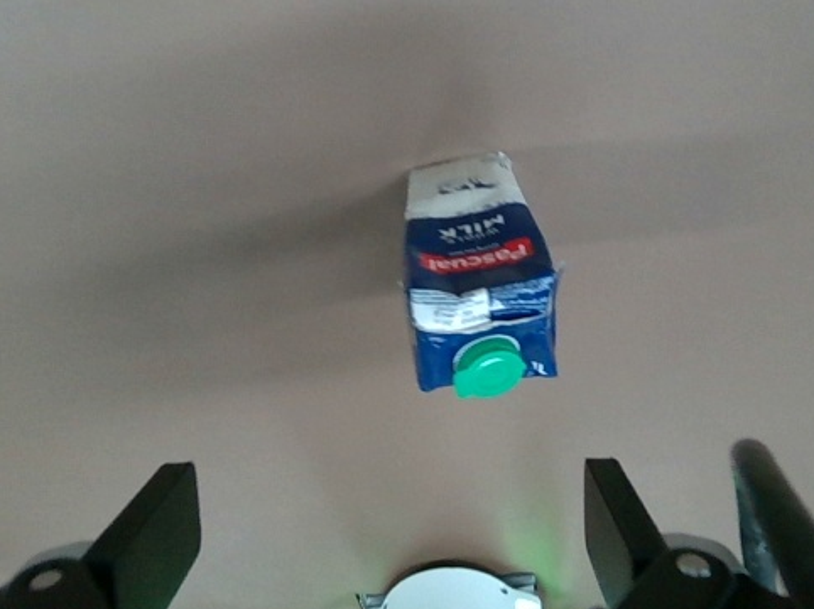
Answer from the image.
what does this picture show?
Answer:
a milk carton with a green cap sits on a plain light surface, with dark gripper parts at the bottom of the view.
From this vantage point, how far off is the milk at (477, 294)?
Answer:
About 316 millimeters from the camera.
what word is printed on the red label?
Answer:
pascual
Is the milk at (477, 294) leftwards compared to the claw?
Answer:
no
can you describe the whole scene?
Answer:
a blue and white carton with a green cap is on a plain, light-coloured surface, with soft shadows spreading out on both sides. dark gripper fingers poke in from the bottom corners, and a rounded white part shows at the bottom edge. there's also a faint green glow near the bottom.
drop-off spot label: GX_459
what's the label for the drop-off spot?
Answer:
GX_459
